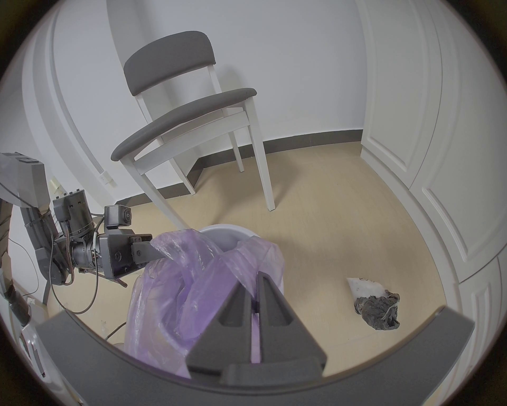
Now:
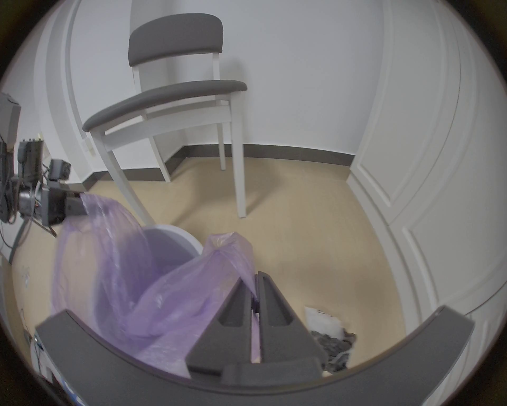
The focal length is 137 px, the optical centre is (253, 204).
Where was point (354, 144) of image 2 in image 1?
[359, 120]
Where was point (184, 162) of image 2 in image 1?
[203, 173]
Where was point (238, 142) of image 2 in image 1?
[258, 141]
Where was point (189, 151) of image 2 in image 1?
[205, 161]
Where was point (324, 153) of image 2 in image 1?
[333, 134]
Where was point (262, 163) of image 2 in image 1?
[277, 157]
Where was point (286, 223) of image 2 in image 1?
[314, 206]
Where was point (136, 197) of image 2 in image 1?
[173, 211]
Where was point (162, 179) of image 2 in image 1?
[188, 192]
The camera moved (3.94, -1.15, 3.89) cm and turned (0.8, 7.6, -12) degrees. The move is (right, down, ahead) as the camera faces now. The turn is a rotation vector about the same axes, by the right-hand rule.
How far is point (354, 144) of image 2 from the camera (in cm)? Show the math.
Match in image 1: (359, 120)
Lens distortion: too large to triangulate
Depth by eye ≈ 73.3 cm
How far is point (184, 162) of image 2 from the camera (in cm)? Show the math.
Match in image 1: (203, 173)
Lens distortion: too large to triangulate
Depth by eye ≈ 84.6 cm
